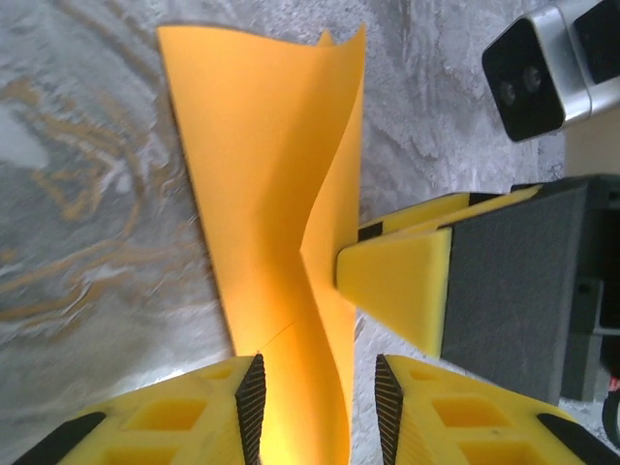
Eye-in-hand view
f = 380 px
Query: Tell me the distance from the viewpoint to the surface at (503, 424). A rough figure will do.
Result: ~6 cm
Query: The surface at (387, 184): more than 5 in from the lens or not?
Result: Yes
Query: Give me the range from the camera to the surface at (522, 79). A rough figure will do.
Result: ~14 cm
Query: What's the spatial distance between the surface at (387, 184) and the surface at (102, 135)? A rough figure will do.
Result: ~14 cm
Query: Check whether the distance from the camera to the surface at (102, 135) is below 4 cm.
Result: No
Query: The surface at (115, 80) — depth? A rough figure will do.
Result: ~9 cm
